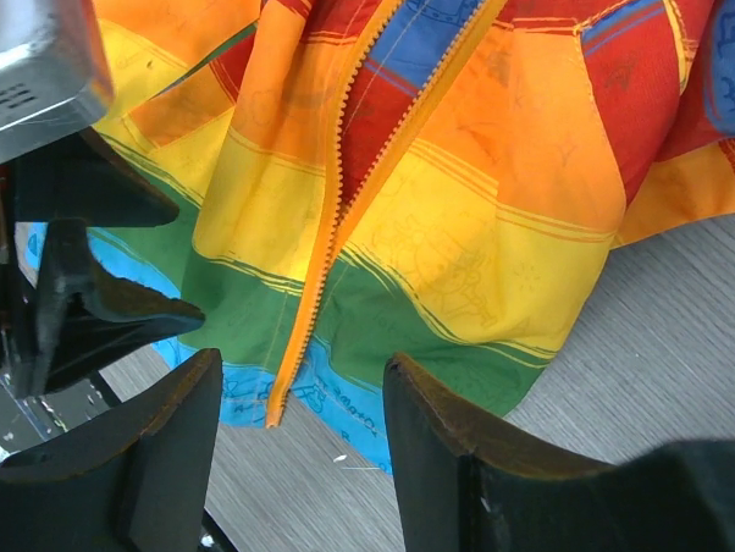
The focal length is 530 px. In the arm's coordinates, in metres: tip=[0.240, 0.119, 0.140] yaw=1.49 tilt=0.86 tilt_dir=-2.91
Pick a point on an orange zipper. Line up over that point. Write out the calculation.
Orange zipper: pixel (340, 219)
Where the gripper would land: (370, 325)
Offset right in the image ≈ -0.017 m
Offset up in the image ≈ 0.048 m
Image right, in the arm's axes = (cos(yaw), sin(yaw)) = (cos(1.49), sin(1.49)) = (0.081, 0.997)
Image up, in the arm's axes = (-sin(yaw), cos(yaw)) = (-0.997, 0.081)
Move = offset right * image right + offset up * image up = -0.017 * (0.081, 0.997) + 0.048 * (-0.997, 0.081) = (-0.049, -0.013) m
Target = tip + move = (0.240, 0.119) + (-0.049, -0.013) = (0.191, 0.106) m
Length of the move = sqrt((-0.049)^2 + (-0.013)^2) = 0.051 m
Lined up already (within 0.02 m)? 0.051 >= 0.02, so no
